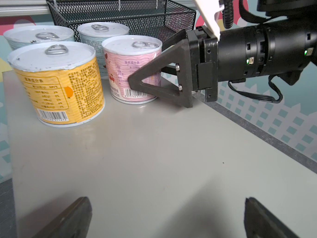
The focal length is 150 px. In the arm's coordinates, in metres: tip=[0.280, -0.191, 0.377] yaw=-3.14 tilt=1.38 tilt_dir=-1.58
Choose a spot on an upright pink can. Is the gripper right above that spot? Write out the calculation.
Upright pink can: at (124, 63)
Going straight down, the gripper lands at: (163, 222)
Error right in the picture ≈ -0.047 m
Error up in the picture ≈ 0.133 m
Picture right, in the arm's axes = (cos(yaw), sin(yaw)) = (cos(-3.14), sin(-3.14)) = (-1.000, -0.002)
Picture up, in the arm's axes = (-sin(yaw), cos(yaw)) = (0.002, -1.000)
Move = error right × picture right + error up × picture up = -0.047 × (-1.000, -0.002) + 0.133 × (0.002, -1.000) = (0.047, -0.133) m
New position = tip + move = (0.280, -0.191) + (0.047, -0.133) = (0.327, -0.324) m
Length of the move = √(0.047² + (-0.133)²) = 0.141 m
Lined up (within 0.02 m)? 0.141 ≥ 0.02, so no
